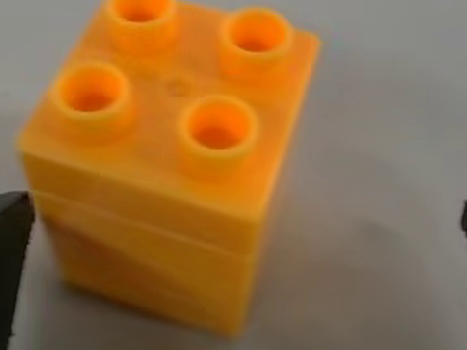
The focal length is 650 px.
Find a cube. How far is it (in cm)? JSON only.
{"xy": [171, 158], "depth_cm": 8.5}
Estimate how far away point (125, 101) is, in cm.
8.4
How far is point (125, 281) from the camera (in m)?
0.102
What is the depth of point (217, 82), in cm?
9.3
